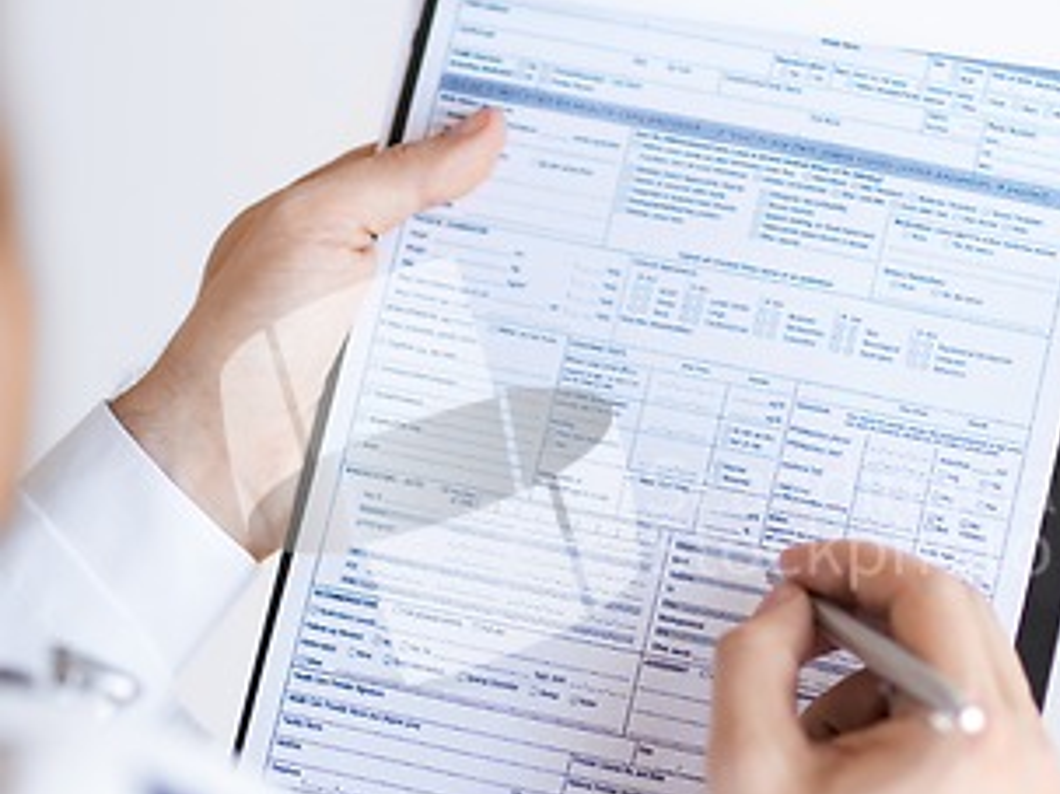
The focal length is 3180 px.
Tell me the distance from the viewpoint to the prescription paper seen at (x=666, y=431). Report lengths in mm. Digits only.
927
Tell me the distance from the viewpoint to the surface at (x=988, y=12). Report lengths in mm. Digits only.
900
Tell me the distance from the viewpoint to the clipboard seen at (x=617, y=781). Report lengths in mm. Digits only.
915
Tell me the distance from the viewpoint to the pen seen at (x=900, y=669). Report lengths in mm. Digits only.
838
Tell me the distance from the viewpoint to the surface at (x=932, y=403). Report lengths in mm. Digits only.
914
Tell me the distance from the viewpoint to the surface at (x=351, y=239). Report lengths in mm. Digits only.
947
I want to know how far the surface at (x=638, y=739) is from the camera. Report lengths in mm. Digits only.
917
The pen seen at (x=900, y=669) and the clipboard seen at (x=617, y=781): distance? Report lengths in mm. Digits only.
115
